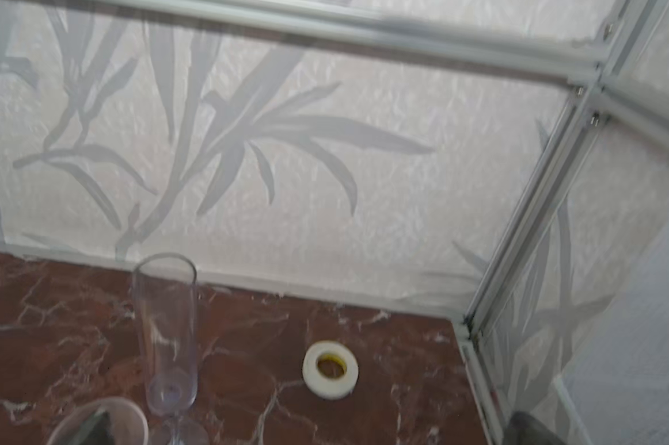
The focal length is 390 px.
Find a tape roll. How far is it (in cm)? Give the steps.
Pixel: (326, 350)
Edges: (330, 341), (330, 399)
Span in pixels = 399 - 341 = 58 px
Actual span ≈ 7.2 cm
Distance = focal length * actual span / span in pixels = 390 * 7.2 / 58 = 48.4 cm
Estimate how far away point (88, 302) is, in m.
0.558
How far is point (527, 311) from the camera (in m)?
0.555
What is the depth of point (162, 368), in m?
0.310
